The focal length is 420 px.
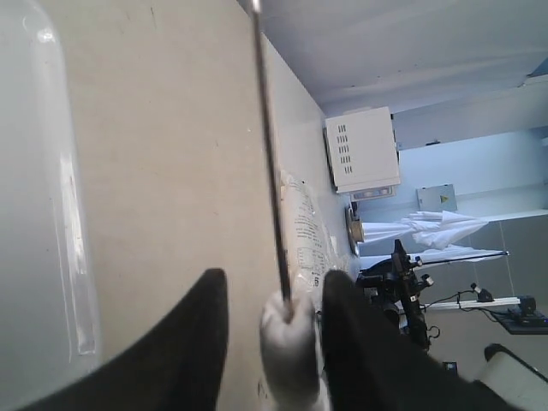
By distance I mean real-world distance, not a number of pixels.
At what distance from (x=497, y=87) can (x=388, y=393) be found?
2280mm

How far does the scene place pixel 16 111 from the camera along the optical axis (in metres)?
0.258

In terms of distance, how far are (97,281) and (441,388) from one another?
28.4cm

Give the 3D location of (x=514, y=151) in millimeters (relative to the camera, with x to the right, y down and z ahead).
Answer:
(2658, -386, 4696)

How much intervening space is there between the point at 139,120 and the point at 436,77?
158.1 cm

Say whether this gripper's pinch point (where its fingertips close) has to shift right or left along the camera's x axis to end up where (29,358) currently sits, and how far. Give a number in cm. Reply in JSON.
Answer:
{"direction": "left", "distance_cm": 13.7}

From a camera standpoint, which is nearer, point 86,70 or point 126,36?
point 86,70

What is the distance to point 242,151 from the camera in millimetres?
665

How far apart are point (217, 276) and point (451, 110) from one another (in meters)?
3.678

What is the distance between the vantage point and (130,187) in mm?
361

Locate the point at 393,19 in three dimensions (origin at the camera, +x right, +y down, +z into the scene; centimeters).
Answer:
(32.4, -44.9, 114.3)

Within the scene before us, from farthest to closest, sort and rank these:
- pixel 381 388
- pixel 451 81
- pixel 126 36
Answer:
pixel 451 81 → pixel 126 36 → pixel 381 388

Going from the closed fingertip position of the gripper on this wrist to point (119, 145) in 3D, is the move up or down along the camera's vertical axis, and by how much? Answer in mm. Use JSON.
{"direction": "up", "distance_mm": 66}

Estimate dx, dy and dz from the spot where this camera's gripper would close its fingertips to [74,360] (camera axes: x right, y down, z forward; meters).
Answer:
(-0.124, 0.076, 0.144)

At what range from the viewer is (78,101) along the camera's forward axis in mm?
319

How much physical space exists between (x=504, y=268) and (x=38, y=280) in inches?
209.22

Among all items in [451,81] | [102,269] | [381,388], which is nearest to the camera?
[381,388]

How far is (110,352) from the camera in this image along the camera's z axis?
0.075m

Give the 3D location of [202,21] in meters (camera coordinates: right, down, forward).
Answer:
(-0.101, -0.235, 0.606)

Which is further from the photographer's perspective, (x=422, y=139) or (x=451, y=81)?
(x=422, y=139)

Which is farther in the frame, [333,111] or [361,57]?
[333,111]

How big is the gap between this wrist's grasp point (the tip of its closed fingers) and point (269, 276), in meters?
0.567

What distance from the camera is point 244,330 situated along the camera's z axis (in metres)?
0.540

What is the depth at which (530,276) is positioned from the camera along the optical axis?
468.5 cm

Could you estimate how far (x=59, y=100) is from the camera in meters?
0.292

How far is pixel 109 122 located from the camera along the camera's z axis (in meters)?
0.351

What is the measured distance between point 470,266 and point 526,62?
351.3cm
